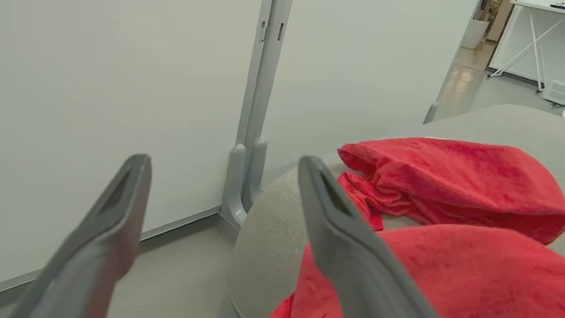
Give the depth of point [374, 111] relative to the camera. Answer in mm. 1198 mm
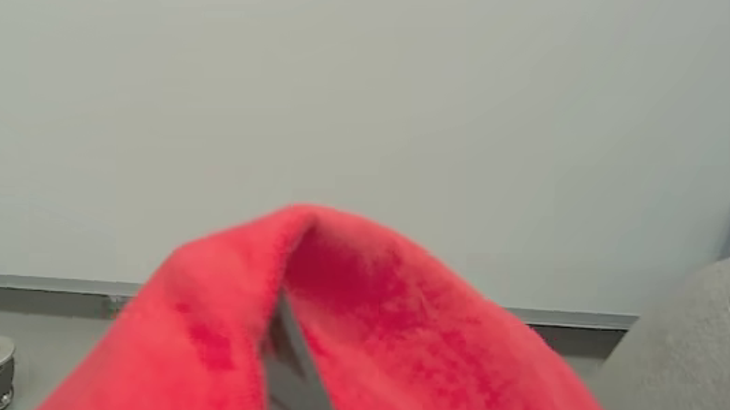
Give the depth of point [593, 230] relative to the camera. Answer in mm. 701 mm
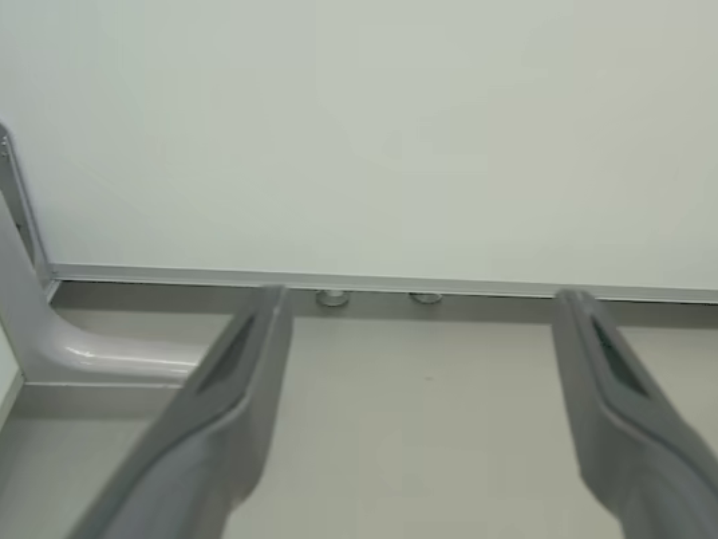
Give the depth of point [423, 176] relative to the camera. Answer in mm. 596 mm
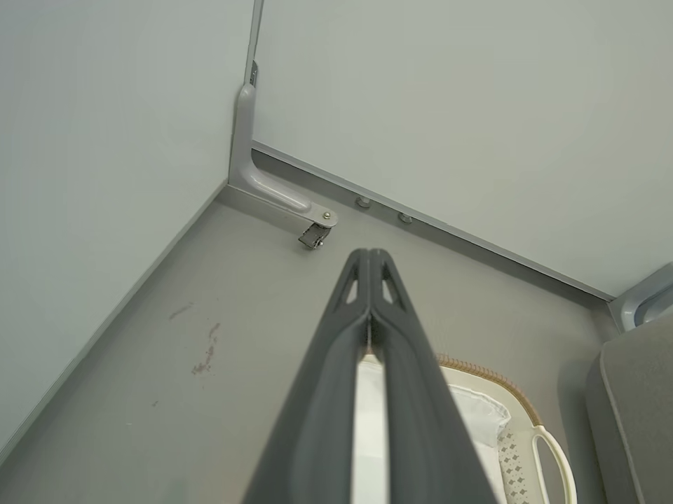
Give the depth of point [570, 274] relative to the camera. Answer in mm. 756 mm
